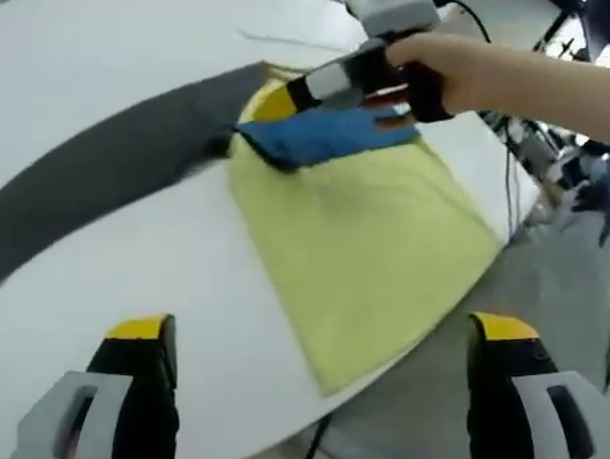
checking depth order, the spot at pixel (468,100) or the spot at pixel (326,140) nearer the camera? the spot at pixel (468,100)
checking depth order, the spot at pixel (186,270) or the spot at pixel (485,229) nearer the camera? the spot at pixel (186,270)
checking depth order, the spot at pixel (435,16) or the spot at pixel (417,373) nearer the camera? the spot at pixel (435,16)
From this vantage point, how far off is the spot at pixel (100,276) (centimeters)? 17.1cm
